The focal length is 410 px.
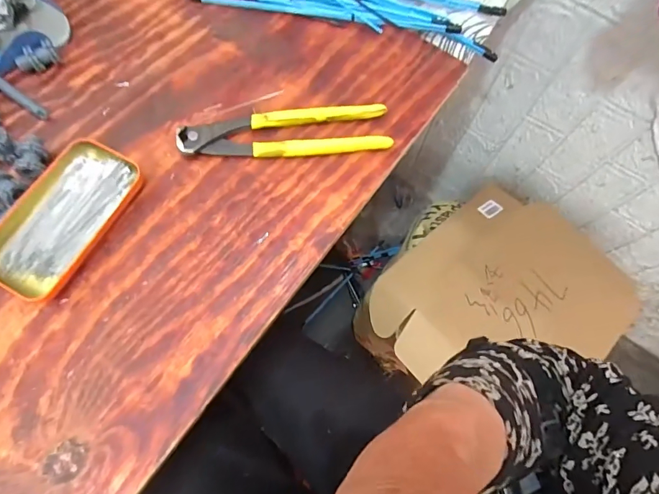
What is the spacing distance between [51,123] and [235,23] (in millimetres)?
222

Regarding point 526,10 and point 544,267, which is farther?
point 544,267

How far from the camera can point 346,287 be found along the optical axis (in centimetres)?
114.0

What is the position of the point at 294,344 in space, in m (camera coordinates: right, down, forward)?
(-0.055, 0.152, 0.634)

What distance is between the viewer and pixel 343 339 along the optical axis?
111.3 cm

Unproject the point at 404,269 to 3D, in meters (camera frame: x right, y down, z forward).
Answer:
(0.126, 0.038, 0.686)

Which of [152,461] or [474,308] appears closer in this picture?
[152,461]

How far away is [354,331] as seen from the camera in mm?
1070

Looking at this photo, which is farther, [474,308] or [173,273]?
[474,308]

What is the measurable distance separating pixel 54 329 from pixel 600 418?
0.40 meters

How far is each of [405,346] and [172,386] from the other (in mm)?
392

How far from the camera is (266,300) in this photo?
352 millimetres

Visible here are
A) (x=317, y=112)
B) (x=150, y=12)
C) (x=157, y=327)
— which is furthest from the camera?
(x=150, y=12)

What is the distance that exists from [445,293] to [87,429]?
52.8 centimetres

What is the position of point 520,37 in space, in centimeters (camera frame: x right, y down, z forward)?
(29.6, -32.4, 63.0)

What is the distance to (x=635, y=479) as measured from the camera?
198 millimetres

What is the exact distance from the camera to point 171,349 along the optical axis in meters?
0.34

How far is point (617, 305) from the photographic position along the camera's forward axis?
2.387ft

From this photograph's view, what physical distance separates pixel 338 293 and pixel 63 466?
85.3cm

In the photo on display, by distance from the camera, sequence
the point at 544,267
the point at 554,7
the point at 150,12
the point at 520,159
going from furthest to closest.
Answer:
the point at 520,159
the point at 544,267
the point at 554,7
the point at 150,12

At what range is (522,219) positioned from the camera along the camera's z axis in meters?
0.78

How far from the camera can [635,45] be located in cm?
54.7

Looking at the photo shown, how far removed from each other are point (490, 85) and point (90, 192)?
2.202ft
